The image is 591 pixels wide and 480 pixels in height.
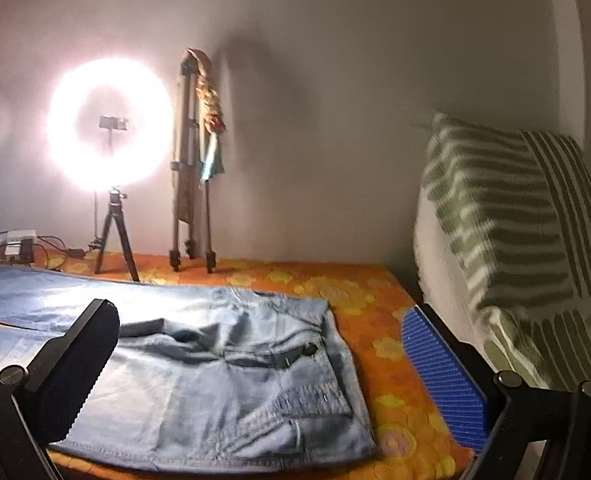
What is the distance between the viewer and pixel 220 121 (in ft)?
2.15

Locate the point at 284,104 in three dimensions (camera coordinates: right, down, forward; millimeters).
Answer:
(-21, -308, 731)

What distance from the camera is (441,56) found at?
71.4 centimetres

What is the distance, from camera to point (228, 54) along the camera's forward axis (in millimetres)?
678

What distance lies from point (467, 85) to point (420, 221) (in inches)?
15.26

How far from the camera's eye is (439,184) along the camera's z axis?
28.14 inches

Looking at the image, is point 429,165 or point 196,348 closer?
point 196,348

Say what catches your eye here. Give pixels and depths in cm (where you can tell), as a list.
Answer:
- striped green couch (550, 256)
- orange flowered table (384, 328): 59.2 cm
- small tripod (115, 210): 63.9 cm
- folded tripod (193, 166): 69.6 cm

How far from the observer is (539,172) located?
0.68 metres

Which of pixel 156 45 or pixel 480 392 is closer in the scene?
pixel 480 392

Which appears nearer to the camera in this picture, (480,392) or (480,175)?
(480,392)

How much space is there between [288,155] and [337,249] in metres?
0.27

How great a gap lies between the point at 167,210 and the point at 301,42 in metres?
0.52

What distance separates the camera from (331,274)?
2.629 ft

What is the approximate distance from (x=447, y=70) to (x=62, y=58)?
38.85 inches

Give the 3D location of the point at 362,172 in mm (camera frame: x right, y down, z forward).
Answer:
(165, -161, 801)

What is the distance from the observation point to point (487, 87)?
0.75 metres

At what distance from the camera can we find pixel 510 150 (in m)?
0.69
